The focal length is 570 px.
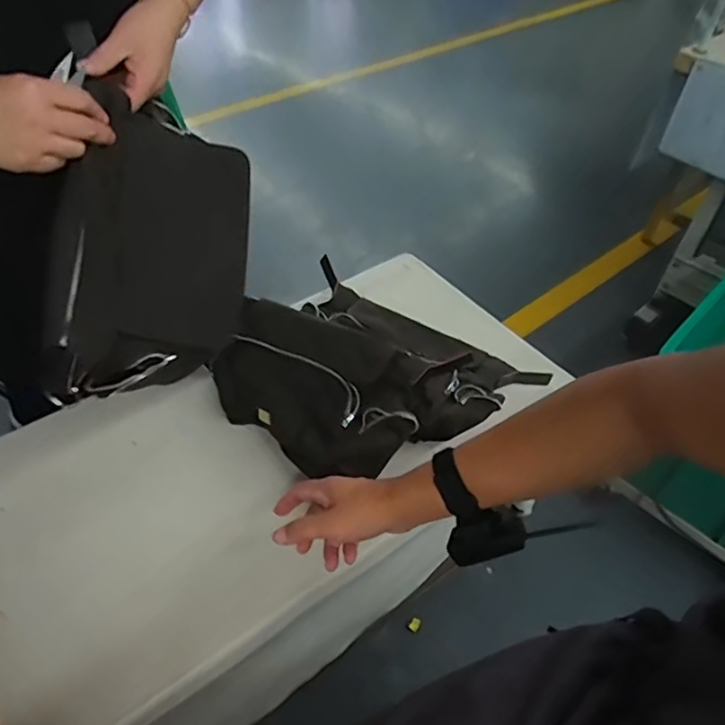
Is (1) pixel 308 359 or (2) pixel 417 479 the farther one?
(1) pixel 308 359

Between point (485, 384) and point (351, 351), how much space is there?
0.668 feet

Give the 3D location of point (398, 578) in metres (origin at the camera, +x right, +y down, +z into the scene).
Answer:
(0.051, 0.305, 0.802)

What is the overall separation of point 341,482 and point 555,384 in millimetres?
452

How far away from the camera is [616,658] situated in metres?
0.477

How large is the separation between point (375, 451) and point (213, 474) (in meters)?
0.230

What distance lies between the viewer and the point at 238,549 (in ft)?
2.406

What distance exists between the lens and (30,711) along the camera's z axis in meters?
0.565

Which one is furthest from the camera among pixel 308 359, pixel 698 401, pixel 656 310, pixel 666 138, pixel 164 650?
pixel 656 310

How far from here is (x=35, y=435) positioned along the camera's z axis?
0.818m

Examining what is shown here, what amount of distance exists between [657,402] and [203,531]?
57.0 centimetres

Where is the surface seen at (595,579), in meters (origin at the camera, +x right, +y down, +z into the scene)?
(0.424, 0.395, 1.029)

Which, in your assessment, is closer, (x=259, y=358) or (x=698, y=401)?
(x=698, y=401)

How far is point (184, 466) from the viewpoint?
0.776m

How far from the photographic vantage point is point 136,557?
70.6 centimetres

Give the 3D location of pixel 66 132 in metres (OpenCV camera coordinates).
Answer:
(-0.266, -0.207, 0.524)

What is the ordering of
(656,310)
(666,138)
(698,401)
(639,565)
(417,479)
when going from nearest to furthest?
(698,401) < (417,479) < (639,565) < (666,138) < (656,310)

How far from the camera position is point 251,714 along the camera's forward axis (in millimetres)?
746

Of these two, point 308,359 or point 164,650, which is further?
point 308,359

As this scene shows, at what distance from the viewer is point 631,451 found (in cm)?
40.8

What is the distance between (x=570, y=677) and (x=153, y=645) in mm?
455

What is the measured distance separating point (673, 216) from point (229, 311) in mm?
1900

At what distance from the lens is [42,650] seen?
612mm
